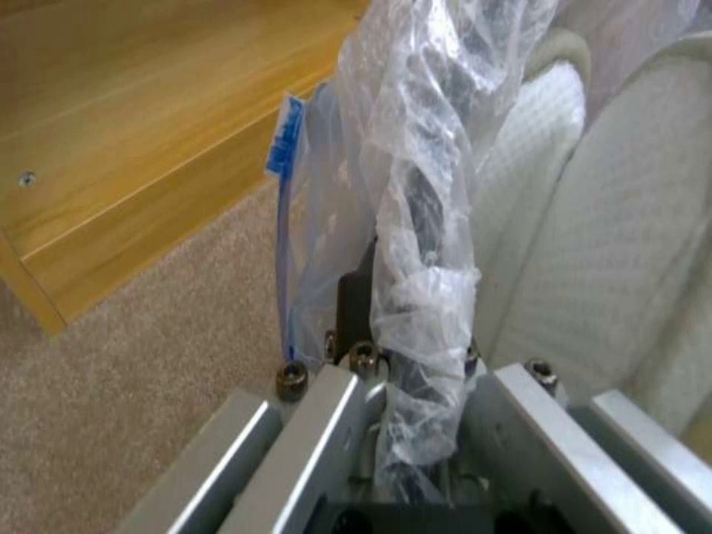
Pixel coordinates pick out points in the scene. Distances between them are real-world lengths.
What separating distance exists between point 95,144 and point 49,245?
0.327ft

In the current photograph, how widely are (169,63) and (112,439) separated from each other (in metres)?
0.34

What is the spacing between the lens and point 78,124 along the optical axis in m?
0.39

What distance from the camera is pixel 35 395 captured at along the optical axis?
349 millimetres

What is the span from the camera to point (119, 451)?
34.2 cm

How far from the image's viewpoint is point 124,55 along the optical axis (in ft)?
1.47

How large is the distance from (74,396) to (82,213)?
0.14 metres

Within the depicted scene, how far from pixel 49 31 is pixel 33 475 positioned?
1.278ft

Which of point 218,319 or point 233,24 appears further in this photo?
point 233,24

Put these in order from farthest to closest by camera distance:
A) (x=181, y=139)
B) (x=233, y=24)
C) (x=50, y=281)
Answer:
(x=233, y=24), (x=181, y=139), (x=50, y=281)

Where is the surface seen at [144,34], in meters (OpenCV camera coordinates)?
(-0.278, -0.233, 0.471)

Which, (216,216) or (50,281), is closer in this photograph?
(50,281)

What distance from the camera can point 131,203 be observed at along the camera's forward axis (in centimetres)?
36.5

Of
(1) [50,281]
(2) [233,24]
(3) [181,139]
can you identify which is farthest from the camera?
(2) [233,24]

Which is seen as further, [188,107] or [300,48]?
[300,48]

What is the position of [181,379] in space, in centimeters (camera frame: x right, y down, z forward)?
(-18.4, 8.7, 38.1)

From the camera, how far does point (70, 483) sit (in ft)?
1.06

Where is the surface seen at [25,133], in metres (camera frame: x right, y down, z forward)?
(-0.339, -0.105, 0.368)

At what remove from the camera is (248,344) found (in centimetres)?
41.2

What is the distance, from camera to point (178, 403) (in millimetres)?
371

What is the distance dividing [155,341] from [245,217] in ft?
0.53

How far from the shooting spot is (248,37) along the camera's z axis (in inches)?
20.13

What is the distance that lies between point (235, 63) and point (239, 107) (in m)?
0.07
